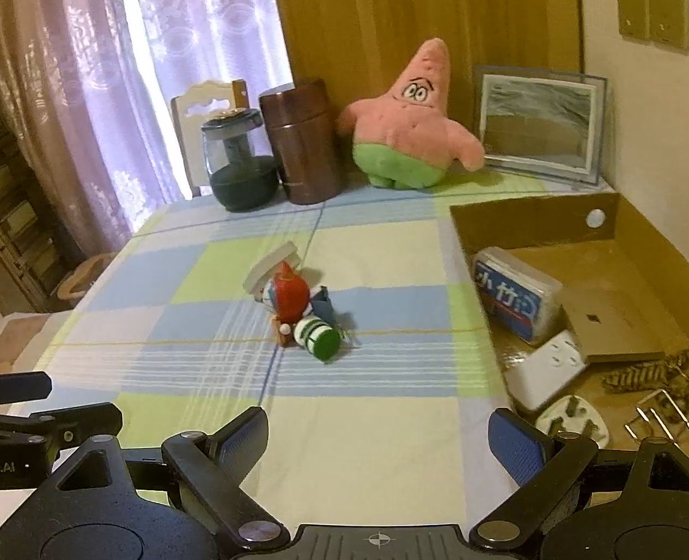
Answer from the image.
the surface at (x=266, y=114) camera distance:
59.7 centimeters
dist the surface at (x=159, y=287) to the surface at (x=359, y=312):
30.8 centimeters
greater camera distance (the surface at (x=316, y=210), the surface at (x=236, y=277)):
the surface at (x=316, y=210)
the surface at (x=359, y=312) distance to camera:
41.4 centimeters
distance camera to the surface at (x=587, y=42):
51.0 centimeters
